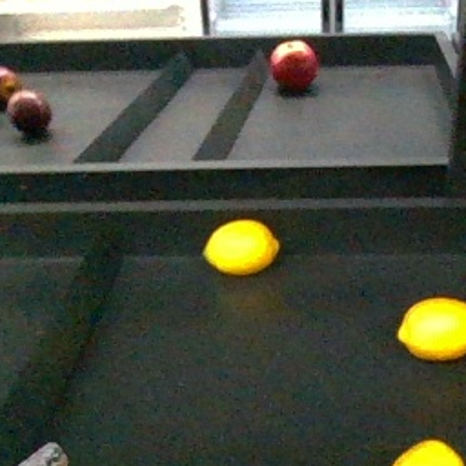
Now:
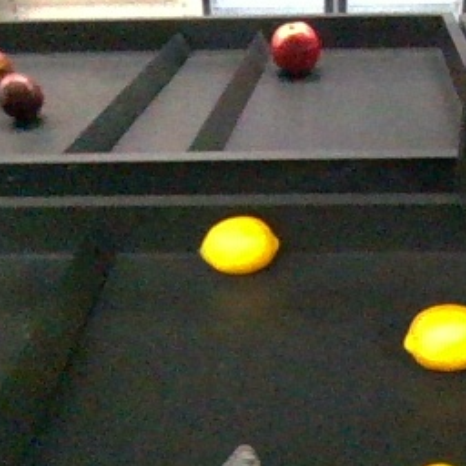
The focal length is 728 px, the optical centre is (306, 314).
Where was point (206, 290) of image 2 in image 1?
[209, 289]
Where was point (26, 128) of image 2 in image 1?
[35, 142]
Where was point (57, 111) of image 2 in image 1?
[64, 126]
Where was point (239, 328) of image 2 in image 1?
[241, 324]
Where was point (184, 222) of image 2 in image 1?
[188, 227]
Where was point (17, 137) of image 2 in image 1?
[27, 150]
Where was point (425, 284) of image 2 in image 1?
[416, 281]
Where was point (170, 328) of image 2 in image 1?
[175, 324]
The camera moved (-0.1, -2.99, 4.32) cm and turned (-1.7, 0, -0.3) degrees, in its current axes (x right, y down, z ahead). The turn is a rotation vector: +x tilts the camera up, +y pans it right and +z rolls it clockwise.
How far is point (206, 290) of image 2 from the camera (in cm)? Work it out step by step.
In image 1: (209, 289)
Lens distortion: small
Corrected for the turn = (209, 289) rotated by (1.7, 0, 0.3) degrees = (209, 267)
Shift in y = 267 − 290 = -23 px
Pixels from centre = 267 − 314 = -47 px
Depth = (focal length × move down − pixels from centre × move ahead) ÷ shift = (728 × (-2.99) − (-47) × 4.32) ÷ (-23) = (-2176.72 − (-203.04)) ÷ (-23) = -1973.68 ÷ (-23) = 85.8 cm
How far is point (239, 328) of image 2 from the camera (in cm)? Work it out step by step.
In image 1: (241, 324)
Lens distortion: small
Corrected for the turn = (241, 324) rotated by (1.7, 0, 0.3) degrees = (241, 302)
Shift in y = 302 − 328 = -26 px
Pixels from centre = 302 − 314 = -12 px
Depth = (focal length × move down − pixels from centre × move ahead) ÷ shift = (728 × (-2.99) − (-12) × 4.32) ÷ (-26) = (-2176.72 − (-51.84)) ÷ (-26) = -2124.88 ÷ (-26) = 81.7 cm
